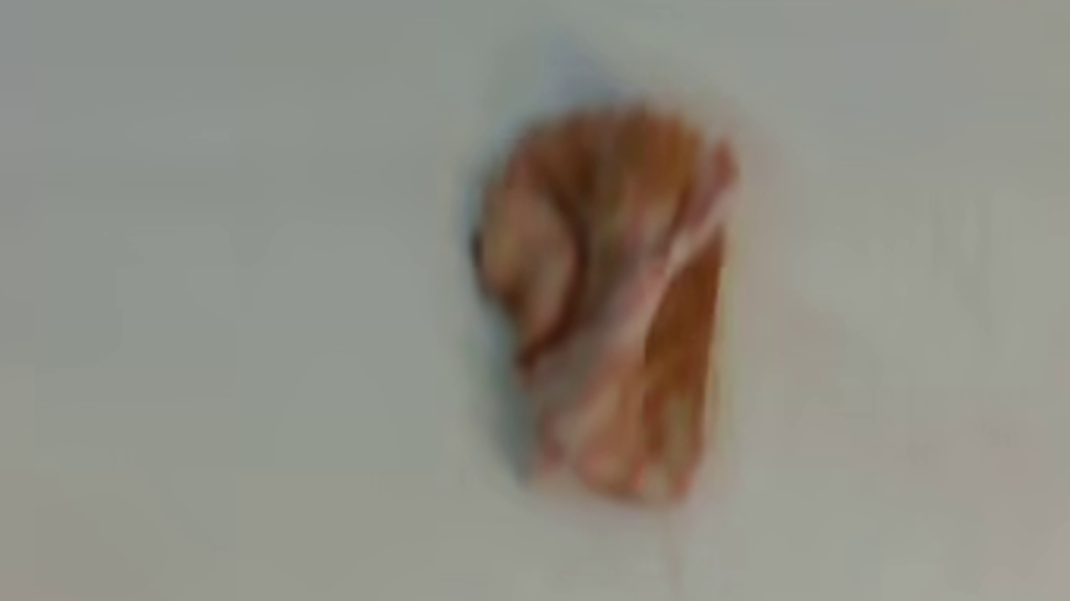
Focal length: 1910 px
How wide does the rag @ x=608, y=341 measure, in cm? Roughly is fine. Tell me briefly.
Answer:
For the rag @ x=608, y=341, the width is 6 centimetres.
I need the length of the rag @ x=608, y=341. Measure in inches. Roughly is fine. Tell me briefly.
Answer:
The real-world length of the rag @ x=608, y=341 comes to approximately 4 inches.
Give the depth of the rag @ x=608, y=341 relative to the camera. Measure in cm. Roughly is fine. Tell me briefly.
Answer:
The rag @ x=608, y=341 is at a depth of 48 centimetres.
